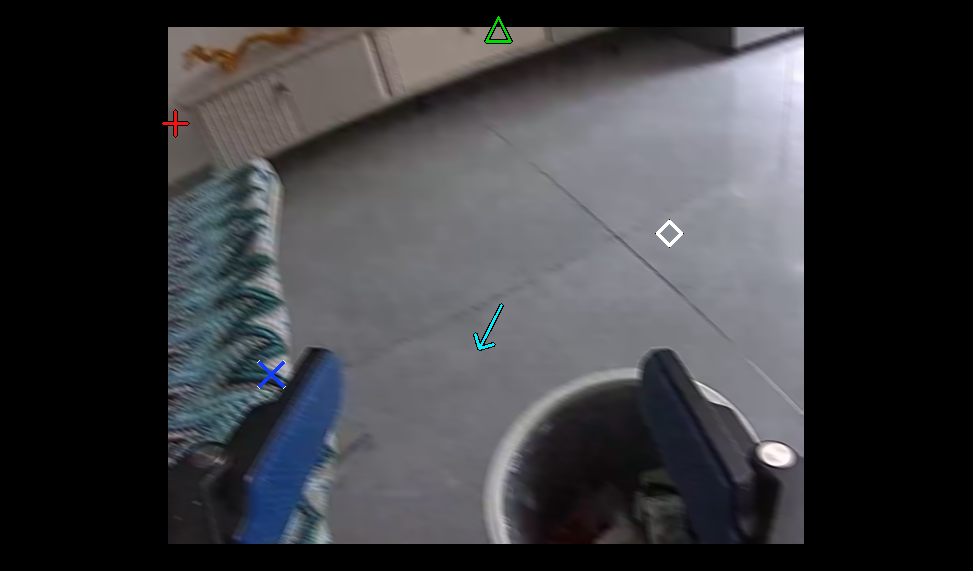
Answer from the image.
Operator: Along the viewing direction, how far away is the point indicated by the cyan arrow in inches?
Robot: Roughly 35.0 in
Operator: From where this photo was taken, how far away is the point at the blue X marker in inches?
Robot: Roughly 11.7 in
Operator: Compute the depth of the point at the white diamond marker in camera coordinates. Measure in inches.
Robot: Roughly 39.0 in
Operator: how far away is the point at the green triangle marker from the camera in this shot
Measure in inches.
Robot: Roughly 58.8 in
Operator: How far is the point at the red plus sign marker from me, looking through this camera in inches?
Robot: Roughly 58.2 in
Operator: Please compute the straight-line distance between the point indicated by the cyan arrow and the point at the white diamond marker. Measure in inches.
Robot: Roughly 18.4 in
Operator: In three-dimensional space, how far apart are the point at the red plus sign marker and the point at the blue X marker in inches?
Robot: Roughly 65.9 in
